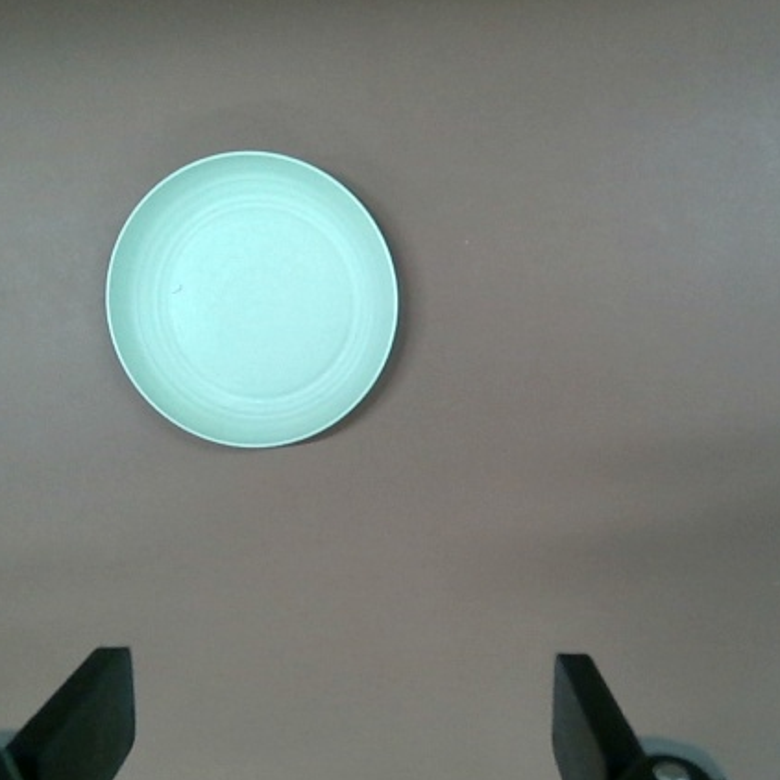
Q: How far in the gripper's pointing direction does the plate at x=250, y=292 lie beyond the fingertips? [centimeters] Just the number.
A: 42.3
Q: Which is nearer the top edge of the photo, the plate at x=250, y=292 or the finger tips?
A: the plate at x=250, y=292
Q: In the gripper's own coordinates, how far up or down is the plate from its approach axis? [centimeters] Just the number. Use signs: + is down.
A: -10.2
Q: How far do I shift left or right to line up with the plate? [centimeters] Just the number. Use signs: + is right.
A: -10.2
